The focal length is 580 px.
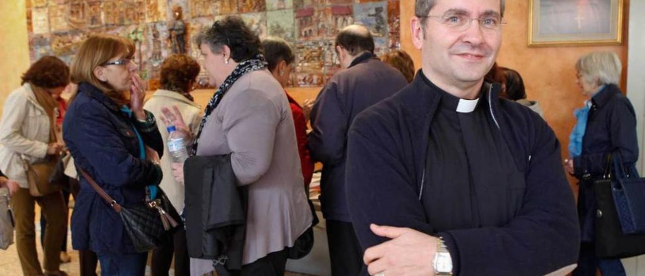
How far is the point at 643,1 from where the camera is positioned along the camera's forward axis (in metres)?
3.70

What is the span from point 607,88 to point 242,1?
338 cm

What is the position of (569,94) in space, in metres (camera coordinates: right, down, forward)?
(1.87, -0.33, 4.39)

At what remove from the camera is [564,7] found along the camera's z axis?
13.9 ft

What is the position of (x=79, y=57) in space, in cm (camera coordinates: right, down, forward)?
(-116, -39, 277)

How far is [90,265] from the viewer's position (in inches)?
157

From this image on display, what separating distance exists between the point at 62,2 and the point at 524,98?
5.36 meters

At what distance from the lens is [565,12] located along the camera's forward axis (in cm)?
423

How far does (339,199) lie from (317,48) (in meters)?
2.43

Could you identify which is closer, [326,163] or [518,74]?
[326,163]

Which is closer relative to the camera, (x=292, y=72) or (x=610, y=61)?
(x=610, y=61)

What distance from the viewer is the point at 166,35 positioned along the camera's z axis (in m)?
6.01

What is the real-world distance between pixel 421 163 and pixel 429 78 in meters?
0.23

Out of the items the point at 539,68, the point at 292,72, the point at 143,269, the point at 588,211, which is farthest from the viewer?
the point at 292,72

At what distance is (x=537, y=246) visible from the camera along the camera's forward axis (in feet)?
4.25

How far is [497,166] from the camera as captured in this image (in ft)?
4.58

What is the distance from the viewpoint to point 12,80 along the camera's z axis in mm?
7074

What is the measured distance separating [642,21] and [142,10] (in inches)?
184

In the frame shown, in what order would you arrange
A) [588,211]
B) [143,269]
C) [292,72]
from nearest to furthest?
[143,269] < [588,211] < [292,72]

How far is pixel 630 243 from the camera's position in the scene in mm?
3119

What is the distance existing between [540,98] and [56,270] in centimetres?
387

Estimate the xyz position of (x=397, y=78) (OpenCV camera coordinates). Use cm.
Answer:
(41, -32, 313)
